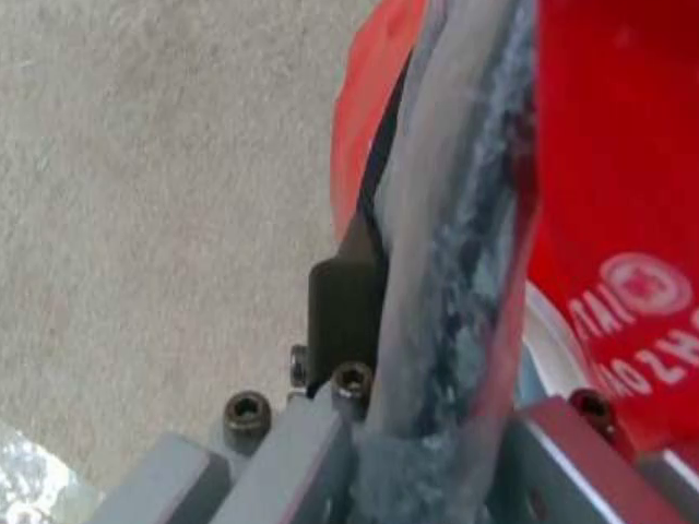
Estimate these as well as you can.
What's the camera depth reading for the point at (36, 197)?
Around 38.1 cm.
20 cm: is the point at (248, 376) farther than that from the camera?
yes
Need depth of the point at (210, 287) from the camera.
Maybe 40.3 cm.
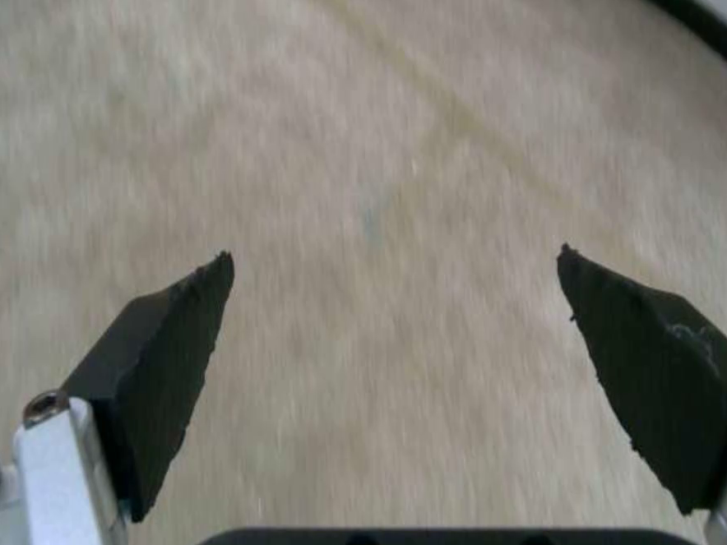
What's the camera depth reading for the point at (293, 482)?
Around 30.0 cm.
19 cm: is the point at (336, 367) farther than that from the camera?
yes
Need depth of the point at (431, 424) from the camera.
Maybe 35.1 cm.
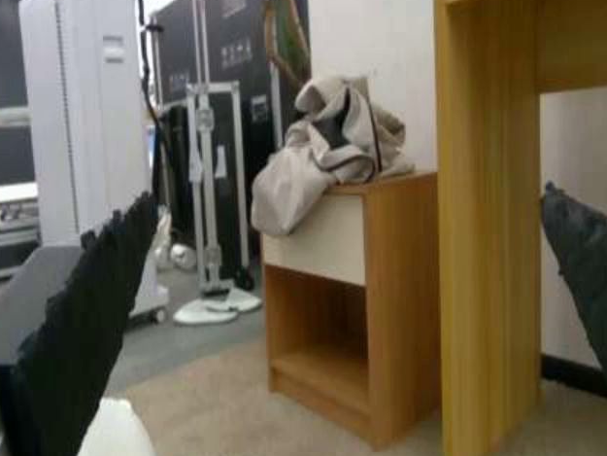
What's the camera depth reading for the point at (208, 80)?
Around 303.9 cm.
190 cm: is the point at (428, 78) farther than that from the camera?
no
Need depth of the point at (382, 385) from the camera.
Maybe 102.6 cm.
